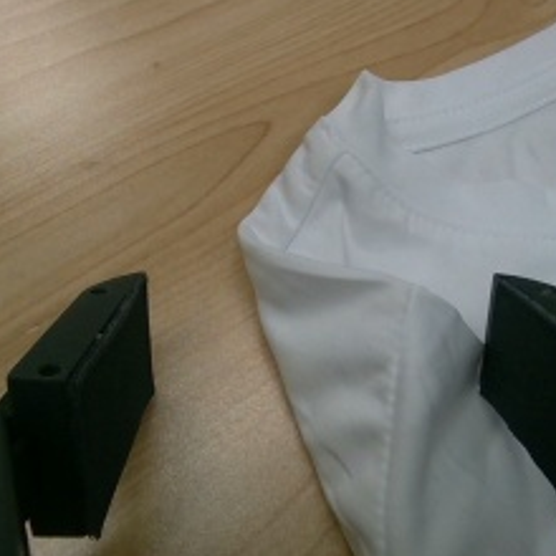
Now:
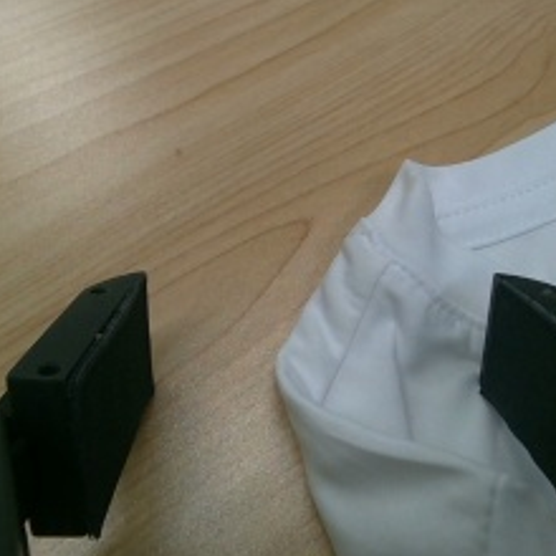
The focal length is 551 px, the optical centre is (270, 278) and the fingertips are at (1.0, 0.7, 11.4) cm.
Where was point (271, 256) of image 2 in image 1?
[235, 149]
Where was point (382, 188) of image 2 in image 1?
[338, 96]
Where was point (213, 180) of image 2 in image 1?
[186, 88]
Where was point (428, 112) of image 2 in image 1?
[380, 39]
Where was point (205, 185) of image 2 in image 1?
[180, 91]
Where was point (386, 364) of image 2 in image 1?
[336, 238]
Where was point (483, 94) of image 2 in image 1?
[432, 26]
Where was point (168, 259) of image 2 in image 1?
[143, 149]
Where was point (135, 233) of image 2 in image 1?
[114, 129]
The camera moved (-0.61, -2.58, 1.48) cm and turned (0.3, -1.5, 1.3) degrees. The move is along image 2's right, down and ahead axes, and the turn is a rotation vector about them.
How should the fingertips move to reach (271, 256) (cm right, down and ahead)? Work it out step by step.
In image 1: (235, 149)
Lens distortion: small
Corrected for the turn = (235, 149) rotated by (-0.3, 1.5, -1.3) degrees = (247, 153)
Disparity in y = 153 − 256 = -103 px
Pixels from centre = 153 − 278 = -125 px
Depth = (focal length × move down − pixels from centre × move ahead) / disparity = (551 × (-2.58) − (-125) × 1.48) / (-103) = (-1421.58 − (-185)) / (-103) = -1236.58 / (-103) = 12.0 cm
Right of the camera = (x − centre x) × depth / focal length = (271 − 270) × 12.0 / 551 = 0.0 cm
Down from the camera = (y − centre y) × depth / focal length = (256 − 278) × 12.0 / 551 = -0.5 cm
Offset = (right, down, depth) − fingertips = (0.0, -0.5, 12.0) − (1.0, 0.7, 11.4) = (-1.0, -1.2, 0.6) cm
Is that point where the fingertips would close? maybe
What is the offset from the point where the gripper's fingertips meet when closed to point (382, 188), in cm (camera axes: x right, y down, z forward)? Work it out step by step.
In image 1: (338, 96)
Lens distortion: small
Corrected for the turn = (338, 96) rotated by (-0.3, 1.5, -1.3) degrees = (348, 97)
Disparity in y = 97 − 188 = -91 px
Pixels from centre = 97 − 278 = -181 px
Depth = (focal length × move down − pixels from centre × move ahead) / disparity = (551 × (-2.58) − (-181) × 1.48) / (-91) = (-1421.58 − (-267.88)) / (-91) = -1153.7 / (-91) = 12.7 cm
Right of the camera = (x − centre x) × depth / focal length = (382 − 270) × 12.7 / 551 = 2.6 cm
Down from the camera = (y − centre y) × depth / focal length = (188 − 278) × 12.7 / 551 = -2.1 cm
Offset = (right, down, depth) − fingertips = (2.6, -2.1, 12.7) − (1.0, 0.7, 11.4) = (1.6, -2.8, 1.3) cm
Is that point where the fingertips would close? no
